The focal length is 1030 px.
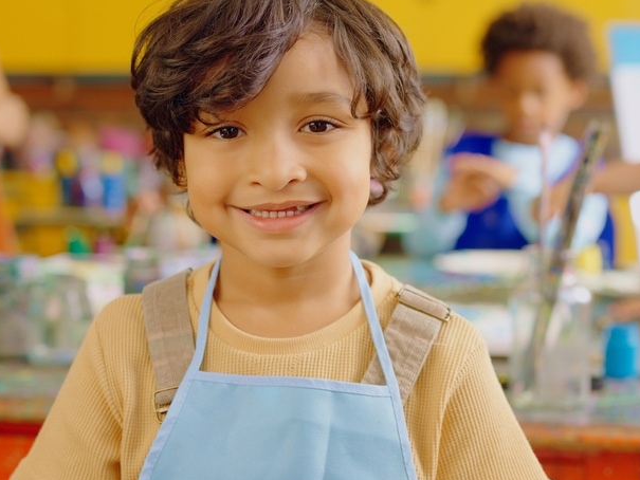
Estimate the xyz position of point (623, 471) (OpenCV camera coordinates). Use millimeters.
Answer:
(359, 273, 1211)

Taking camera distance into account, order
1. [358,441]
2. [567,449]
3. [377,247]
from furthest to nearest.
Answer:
[377,247]
[567,449]
[358,441]

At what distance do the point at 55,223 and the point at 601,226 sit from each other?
2994mm

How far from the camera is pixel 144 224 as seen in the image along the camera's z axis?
2432 millimetres

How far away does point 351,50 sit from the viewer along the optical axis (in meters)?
0.87

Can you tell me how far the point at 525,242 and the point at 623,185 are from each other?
0.61 metres

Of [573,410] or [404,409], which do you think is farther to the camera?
[573,410]

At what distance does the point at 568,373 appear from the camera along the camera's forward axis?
50.9 inches

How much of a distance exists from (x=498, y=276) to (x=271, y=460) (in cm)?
143

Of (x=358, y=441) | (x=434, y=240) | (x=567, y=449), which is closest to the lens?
(x=358, y=441)

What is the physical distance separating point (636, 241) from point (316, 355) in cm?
405

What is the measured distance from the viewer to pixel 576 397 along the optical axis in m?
1.29

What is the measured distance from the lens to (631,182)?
218 cm

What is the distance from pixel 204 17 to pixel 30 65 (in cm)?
499

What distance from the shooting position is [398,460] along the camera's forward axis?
89 centimetres

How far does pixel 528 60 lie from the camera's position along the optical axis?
2.63 metres

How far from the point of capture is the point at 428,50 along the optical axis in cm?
508

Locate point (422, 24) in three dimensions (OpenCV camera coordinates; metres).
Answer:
(0.51, -1.07, 5.07)

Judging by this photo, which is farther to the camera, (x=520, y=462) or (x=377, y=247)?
(x=377, y=247)

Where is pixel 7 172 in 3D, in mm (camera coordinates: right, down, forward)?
(-1527, -329, 5021)

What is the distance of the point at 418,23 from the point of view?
5.08 m

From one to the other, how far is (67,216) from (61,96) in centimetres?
99

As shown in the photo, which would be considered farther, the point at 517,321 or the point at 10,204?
the point at 10,204
